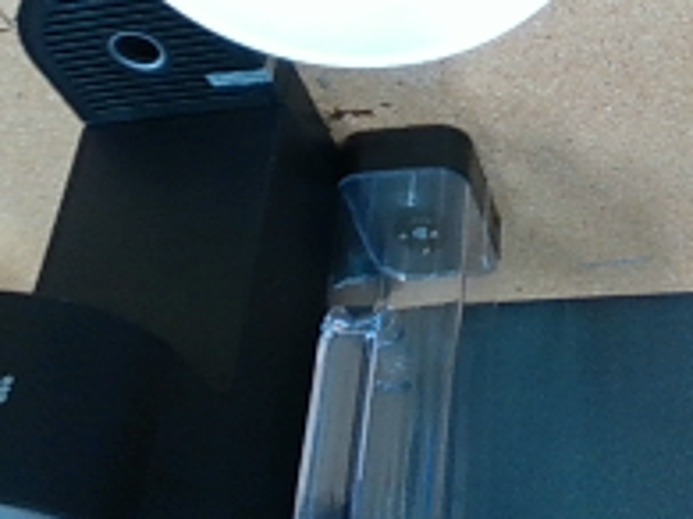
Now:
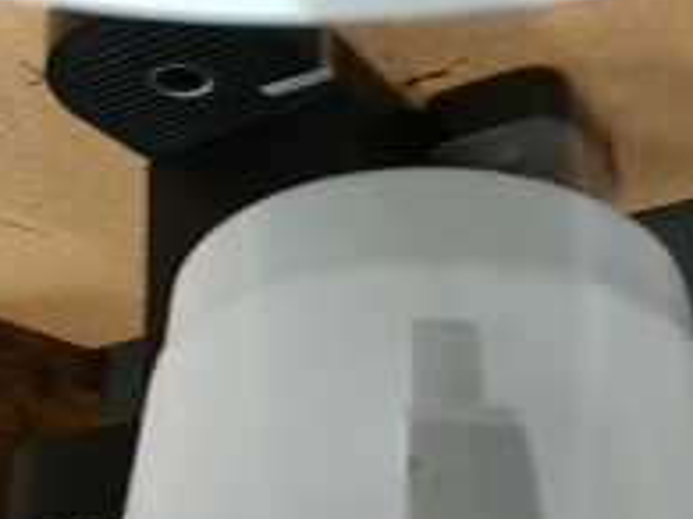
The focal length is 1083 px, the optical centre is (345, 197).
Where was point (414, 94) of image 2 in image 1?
[338, 127]
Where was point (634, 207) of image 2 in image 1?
[507, 296]
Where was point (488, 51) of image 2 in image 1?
[410, 101]
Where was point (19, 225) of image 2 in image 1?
out of view
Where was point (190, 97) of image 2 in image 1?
[140, 70]
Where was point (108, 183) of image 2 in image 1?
[37, 151]
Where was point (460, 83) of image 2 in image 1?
[379, 127]
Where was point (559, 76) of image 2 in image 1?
[468, 141]
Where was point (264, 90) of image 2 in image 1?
[208, 79]
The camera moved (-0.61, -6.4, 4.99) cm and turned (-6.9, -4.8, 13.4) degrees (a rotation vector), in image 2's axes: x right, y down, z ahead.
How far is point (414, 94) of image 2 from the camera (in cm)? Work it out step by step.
Same point in image 1: (338, 127)
Lens distortion: small
Without the rotation = (338, 127) rotated by (6.9, 4.8, -13.4) degrees = (397, -12)
Disparity in y = -12 − 94 = -106 px
Pixels from centre = -12 − 197 = -209 px
Depth = (focal length × move down − pixels from centre × move ahead) / disparity = (1083 × (-6.4) − (-209) × 4.99) / (-106) = (-6931.2 − (-1042.91)) / (-106) = -5888.29 / (-106) = 55.5 cm
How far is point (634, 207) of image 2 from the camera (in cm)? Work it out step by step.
Same point in image 1: (507, 296)
Lens distortion: small
Without the rotation = (507, 296) rotated by (6.9, 4.8, -13.4) degrees = (604, 115)
Disparity in y = 115 − 207 = -92 px
Pixels from centre = 115 − 197 = -82 px
Depth = (focal length × move down − pixels from centre × move ahead) / disparity = (1083 × (-6.4) − (-82) × 4.99) / (-92) = (-6931.2 − (-409.18)) / (-92) = -6522.02 / (-92) = 70.9 cm
